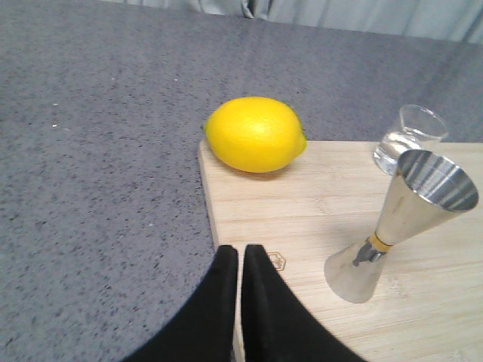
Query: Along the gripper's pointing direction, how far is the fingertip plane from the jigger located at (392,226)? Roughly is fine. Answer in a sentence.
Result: In the gripper's forward direction, the gap from the tips to the jigger located at (392,226) measures 0.10 meters.
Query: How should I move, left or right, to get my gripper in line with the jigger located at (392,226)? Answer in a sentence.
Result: To center on the jigger located at (392,226), the arm must translate right.
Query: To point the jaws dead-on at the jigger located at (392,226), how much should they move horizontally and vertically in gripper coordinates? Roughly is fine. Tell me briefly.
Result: Go 0.09 meters right and 0.04 meters down.
